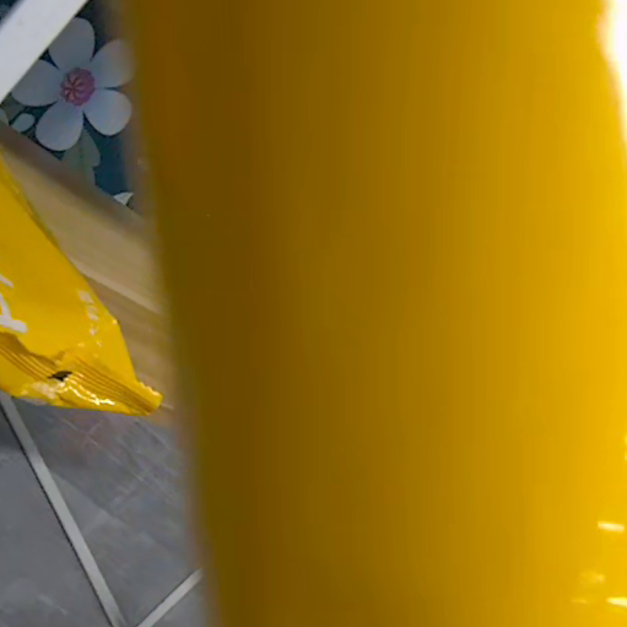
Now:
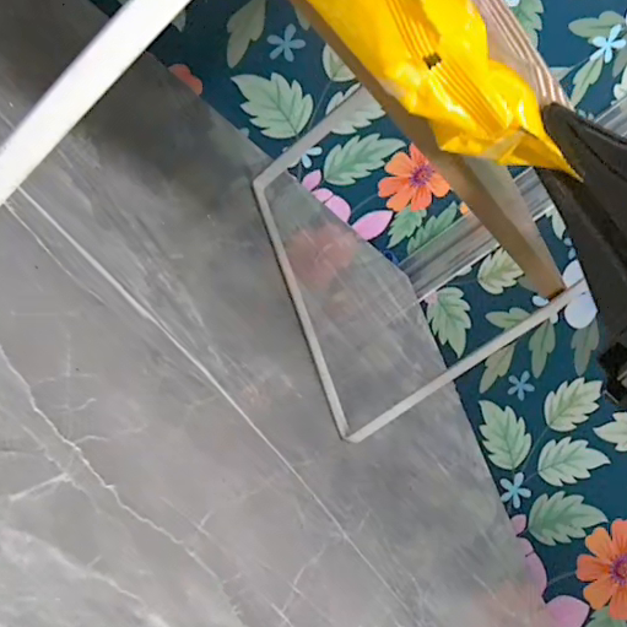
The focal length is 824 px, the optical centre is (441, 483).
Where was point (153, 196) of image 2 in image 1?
out of view
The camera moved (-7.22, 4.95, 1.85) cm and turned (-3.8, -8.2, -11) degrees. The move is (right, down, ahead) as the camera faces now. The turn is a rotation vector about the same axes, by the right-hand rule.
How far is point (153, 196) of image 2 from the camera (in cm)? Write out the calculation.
In image 1: out of view, so can't triangulate
Depth ≈ 45.1 cm
